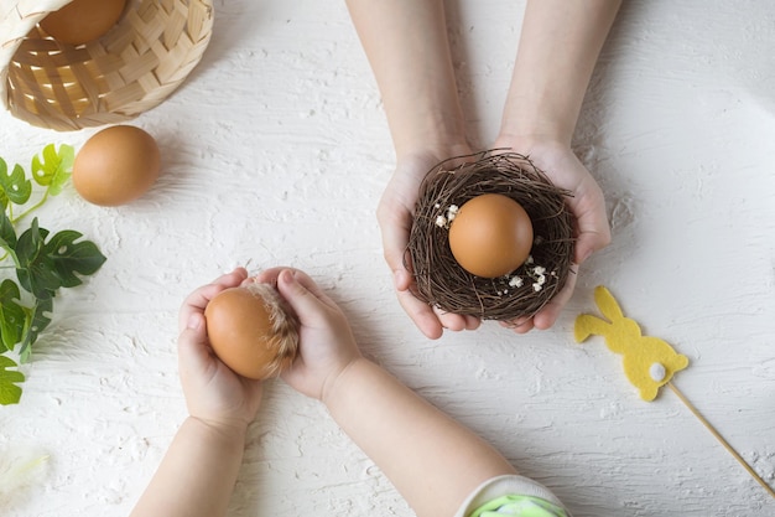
Relative to the camera, the brown chicken egg at (253, 330) sits at a depth of 0.649 metres.
The yellow felt bunny decoration has a depth from the camera of 0.700 metres.
Measured from the camera, the green leaf at (35, 263) is 0.689 metres away.
Relative to the camera, pixel (211, 244) sits at a depth of 0.723 metres.
The Euclidean distance from the green leaf at (35, 263) to pixel (43, 377) measures 0.075 metres.
Pixel (43, 377) sits 0.709 metres from the camera.
The Euclidean distance from the yellow felt bunny decoration at (632, 346) to the brown chicken egg at (253, 330) measures 0.238 metres.
From the lens, pixel (742, 206) is about 0.715 metres away.
